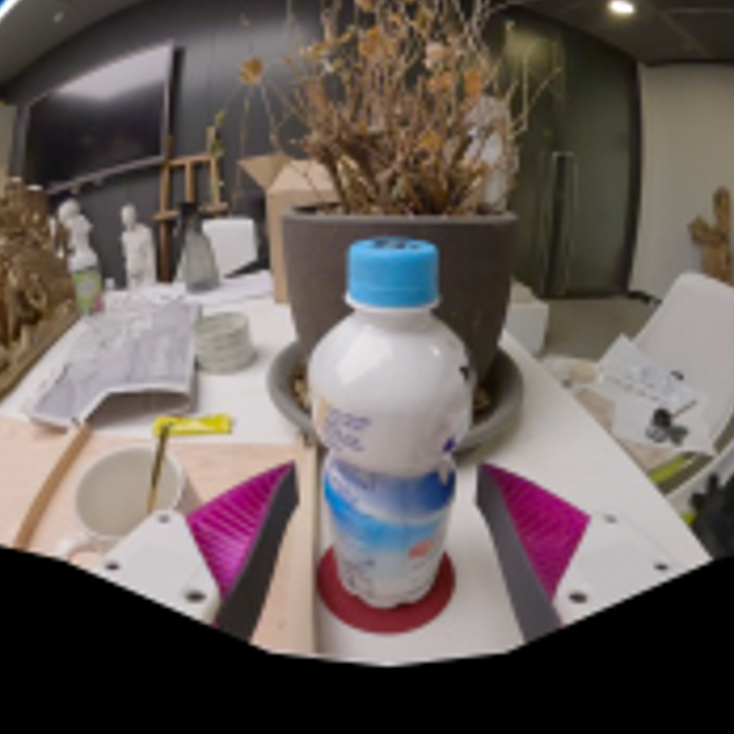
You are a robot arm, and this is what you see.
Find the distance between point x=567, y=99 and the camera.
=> 7.0ft
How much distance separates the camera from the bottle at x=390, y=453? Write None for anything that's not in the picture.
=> 0.4ft
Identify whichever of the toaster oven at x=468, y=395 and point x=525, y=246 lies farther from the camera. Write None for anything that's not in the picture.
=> None
